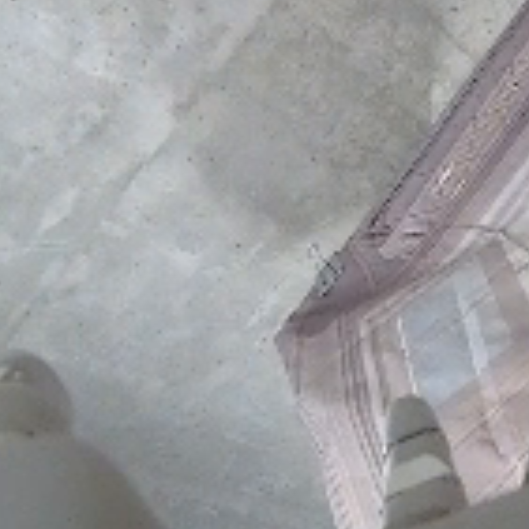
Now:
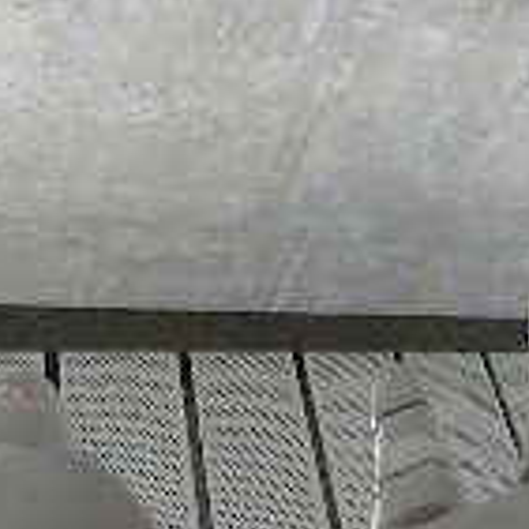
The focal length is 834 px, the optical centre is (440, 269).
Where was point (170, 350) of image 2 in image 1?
out of view
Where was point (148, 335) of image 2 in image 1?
out of view
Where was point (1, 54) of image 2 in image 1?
out of view
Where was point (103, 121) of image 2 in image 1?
out of view
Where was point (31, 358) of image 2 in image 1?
out of view
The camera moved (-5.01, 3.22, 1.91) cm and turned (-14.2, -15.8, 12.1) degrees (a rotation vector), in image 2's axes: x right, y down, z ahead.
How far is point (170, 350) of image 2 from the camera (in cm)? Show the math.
Match in image 1: out of view, so can't triangulate
Depth ≈ 131.7 cm
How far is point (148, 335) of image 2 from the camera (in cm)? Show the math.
Match in image 1: out of view, so can't triangulate
Depth ≈ 131.4 cm
